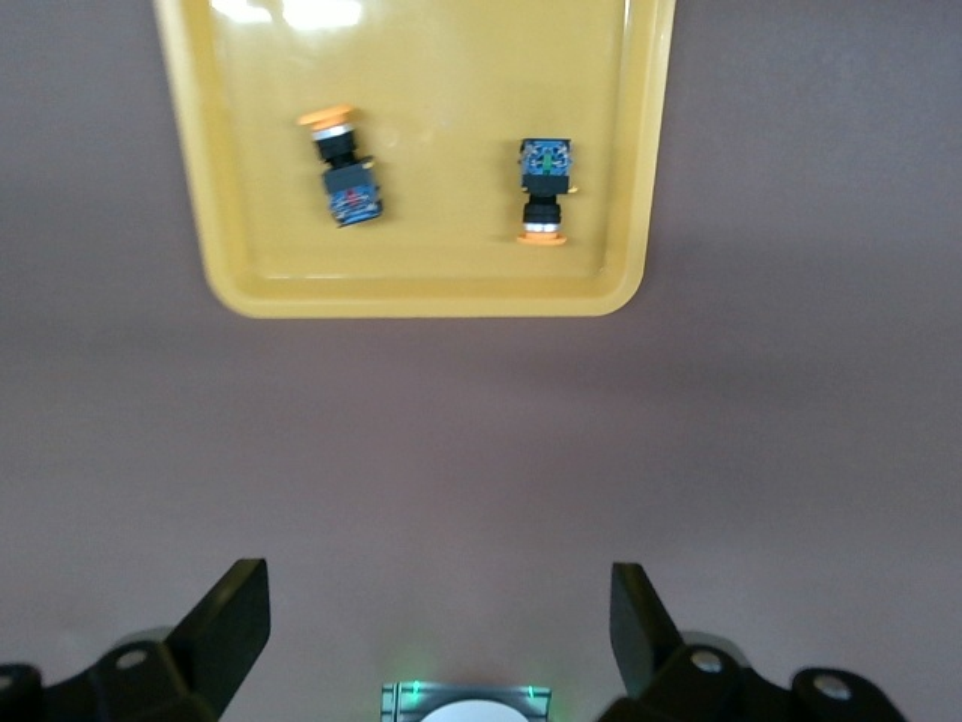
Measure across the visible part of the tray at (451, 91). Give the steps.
Actual size ~ 33.2 cm
Edges: (185, 159), (657, 159)
Size in pixels = 657 - 185 = 472 px
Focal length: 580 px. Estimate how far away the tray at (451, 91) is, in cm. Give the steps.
Depth = focal length * actual size / size in pixels = 580 * 33.2 / 472 = 40.8 cm
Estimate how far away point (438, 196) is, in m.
0.448
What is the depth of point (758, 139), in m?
0.438
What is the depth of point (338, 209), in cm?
41.8
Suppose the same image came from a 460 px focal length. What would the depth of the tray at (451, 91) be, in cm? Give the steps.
Depth = focal length * actual size / size in pixels = 460 * 33.2 / 472 = 32.4 cm
